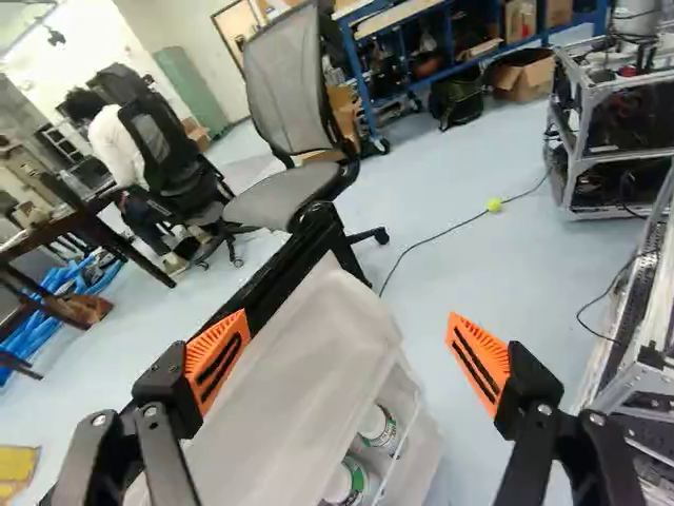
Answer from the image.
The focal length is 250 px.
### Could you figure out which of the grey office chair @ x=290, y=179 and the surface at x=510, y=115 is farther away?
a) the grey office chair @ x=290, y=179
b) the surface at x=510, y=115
b

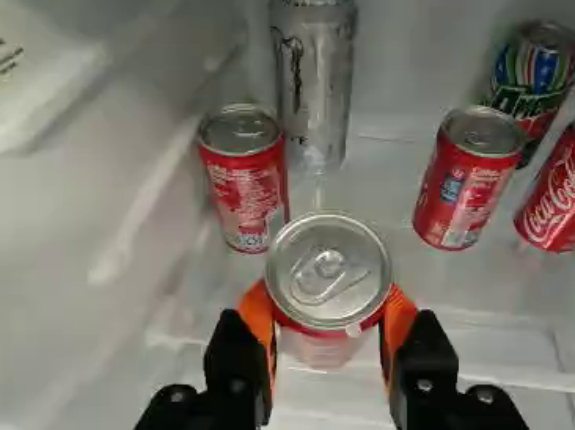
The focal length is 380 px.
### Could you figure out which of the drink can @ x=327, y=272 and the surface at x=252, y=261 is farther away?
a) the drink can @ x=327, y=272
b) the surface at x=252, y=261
b

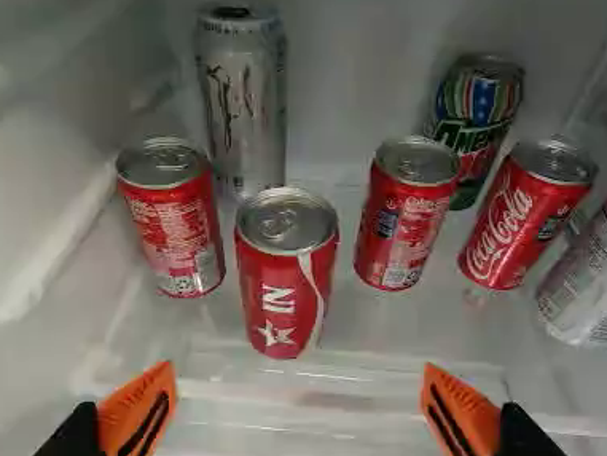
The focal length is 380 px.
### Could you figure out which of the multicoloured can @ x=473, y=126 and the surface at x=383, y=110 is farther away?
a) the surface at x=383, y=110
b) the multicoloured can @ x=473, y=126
a

